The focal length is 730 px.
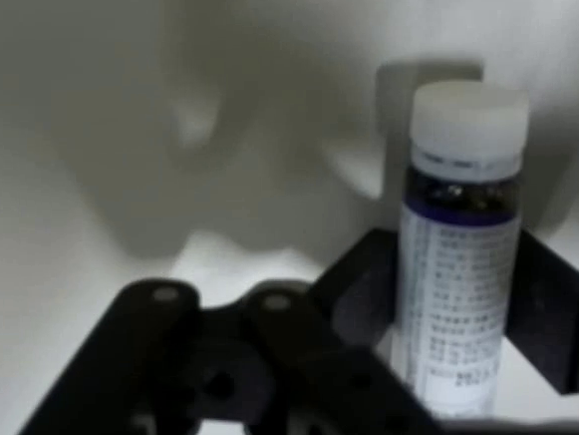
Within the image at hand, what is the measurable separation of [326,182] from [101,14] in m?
0.059

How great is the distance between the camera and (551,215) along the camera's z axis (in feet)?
0.570

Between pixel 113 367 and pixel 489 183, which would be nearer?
pixel 113 367

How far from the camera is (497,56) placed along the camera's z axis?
15.6 centimetres

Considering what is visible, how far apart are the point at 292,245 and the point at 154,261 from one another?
0.103 ft

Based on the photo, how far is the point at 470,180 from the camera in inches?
5.52

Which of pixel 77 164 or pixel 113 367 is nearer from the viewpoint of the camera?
pixel 113 367

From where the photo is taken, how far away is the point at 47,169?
155 millimetres

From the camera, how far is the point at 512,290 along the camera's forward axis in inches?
6.09

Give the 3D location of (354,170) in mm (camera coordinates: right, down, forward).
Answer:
(15, -11, 163)

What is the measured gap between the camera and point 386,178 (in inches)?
6.50

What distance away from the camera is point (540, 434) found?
97 millimetres

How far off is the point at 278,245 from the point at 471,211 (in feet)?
0.155

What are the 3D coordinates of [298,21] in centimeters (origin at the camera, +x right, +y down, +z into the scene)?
(0.2, -4.0, 14.8)

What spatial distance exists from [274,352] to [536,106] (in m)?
0.089

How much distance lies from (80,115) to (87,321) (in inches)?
1.96

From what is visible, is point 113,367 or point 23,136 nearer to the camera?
point 113,367

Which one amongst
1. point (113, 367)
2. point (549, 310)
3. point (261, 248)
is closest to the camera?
point (113, 367)

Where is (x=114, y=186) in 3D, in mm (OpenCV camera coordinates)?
(-38, -7, 159)

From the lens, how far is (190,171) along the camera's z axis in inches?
6.26

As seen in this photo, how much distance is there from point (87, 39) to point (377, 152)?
2.58 inches

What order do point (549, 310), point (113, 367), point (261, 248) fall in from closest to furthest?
point (113, 367) < point (549, 310) < point (261, 248)

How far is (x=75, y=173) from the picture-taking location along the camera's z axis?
0.156m
